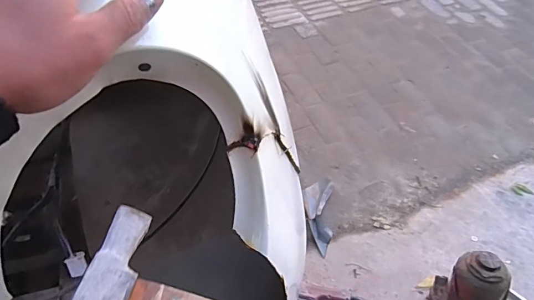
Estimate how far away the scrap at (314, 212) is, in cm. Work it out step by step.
Endpoints: (323, 178), (323, 257)
True size ≈ 24.1 cm
Size in pixels = 257 − 178 = 79 px
Focal length ≈ 410 px
Distance from the camera = focal length × true size / size in pixels = 410 × 24.1 / 79 = 125.1 cm
